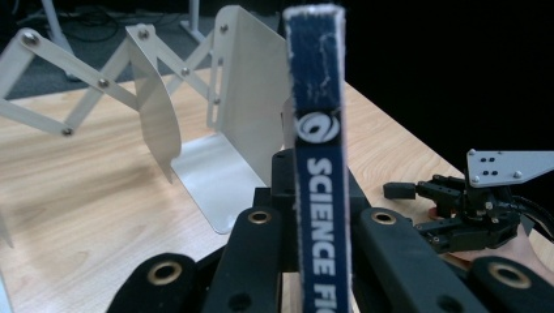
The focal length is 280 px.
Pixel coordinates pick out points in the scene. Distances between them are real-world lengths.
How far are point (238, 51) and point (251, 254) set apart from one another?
277 millimetres

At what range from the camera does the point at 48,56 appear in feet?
0.706

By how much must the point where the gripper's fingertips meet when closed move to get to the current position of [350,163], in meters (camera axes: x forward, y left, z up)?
(0.307, -0.099, -0.002)

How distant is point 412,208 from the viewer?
1.278 feet

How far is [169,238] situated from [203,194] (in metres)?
0.060

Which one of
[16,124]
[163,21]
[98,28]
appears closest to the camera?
[16,124]

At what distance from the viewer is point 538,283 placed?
5.3cm

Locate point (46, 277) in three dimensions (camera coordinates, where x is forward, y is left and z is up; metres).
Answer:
(0.230, 0.189, -0.099)

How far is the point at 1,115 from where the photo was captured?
22.1 cm

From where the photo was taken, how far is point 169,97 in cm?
20.4

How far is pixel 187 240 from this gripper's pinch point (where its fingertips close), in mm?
209

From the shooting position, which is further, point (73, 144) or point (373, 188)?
point (373, 188)

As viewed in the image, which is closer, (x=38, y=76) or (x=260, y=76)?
(x=260, y=76)

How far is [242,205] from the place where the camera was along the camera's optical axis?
1.062ft

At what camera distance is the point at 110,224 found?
0.890 feet

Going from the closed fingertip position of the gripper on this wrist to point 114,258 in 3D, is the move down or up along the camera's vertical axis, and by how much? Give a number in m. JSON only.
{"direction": "down", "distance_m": 0.084}

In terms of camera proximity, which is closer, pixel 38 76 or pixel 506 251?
pixel 506 251

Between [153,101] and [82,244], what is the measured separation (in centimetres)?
14.6

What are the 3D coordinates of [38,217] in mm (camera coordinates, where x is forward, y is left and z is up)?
(260, 221, -56)

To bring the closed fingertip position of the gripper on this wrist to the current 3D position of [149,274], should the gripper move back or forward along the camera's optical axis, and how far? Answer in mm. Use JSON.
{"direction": "back", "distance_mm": 56}

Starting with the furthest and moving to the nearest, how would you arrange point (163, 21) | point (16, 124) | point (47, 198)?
point (163, 21), point (16, 124), point (47, 198)

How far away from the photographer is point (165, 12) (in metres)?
1.947

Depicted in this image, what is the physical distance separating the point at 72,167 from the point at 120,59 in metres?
0.138

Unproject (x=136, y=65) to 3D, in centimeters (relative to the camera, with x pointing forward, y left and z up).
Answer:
(24.2, 12.1, 7.8)

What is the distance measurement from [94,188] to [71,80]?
128.4 centimetres

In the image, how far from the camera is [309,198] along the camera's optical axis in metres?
0.049

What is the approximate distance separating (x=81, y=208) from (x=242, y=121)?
18.8 centimetres
